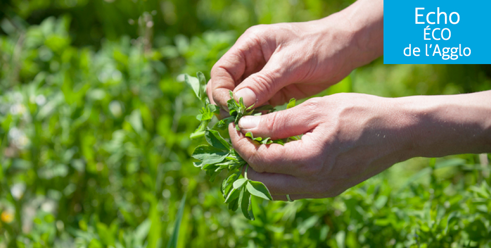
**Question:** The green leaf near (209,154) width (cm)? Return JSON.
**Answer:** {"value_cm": 1.5}

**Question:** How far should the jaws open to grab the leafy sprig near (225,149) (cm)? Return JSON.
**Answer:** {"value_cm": 7.8}

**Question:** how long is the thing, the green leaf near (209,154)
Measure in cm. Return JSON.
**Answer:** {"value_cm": 2.7}

